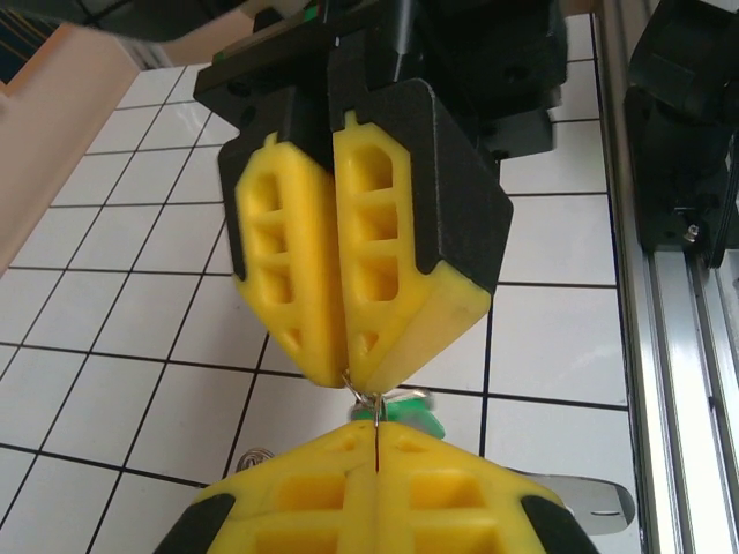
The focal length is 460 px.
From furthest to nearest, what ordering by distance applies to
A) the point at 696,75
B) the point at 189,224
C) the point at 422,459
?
the point at 189,224
the point at 696,75
the point at 422,459

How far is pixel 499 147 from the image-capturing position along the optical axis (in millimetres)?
141

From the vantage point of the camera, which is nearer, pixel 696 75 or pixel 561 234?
pixel 696 75

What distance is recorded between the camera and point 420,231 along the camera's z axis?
9.3 cm

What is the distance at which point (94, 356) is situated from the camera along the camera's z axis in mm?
469

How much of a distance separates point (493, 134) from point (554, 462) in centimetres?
26.4

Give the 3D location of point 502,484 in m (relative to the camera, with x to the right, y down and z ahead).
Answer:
(0.020, 0.030, 0.067)

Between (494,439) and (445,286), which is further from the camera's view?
(494,439)

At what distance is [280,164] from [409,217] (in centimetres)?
3.9

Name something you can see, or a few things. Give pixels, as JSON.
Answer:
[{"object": "keyring", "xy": [368, 404]}, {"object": "small green key", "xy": [410, 407]}]

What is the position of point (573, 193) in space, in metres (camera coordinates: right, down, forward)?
(0.193, -0.081, 0.427)

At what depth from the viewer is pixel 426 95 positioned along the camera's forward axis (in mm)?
91

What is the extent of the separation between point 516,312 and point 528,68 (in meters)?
0.288

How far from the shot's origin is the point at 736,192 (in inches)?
14.24

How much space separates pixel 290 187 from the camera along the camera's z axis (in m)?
0.112

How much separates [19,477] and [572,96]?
666mm

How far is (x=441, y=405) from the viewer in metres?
0.355

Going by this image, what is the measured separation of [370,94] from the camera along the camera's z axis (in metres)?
0.098
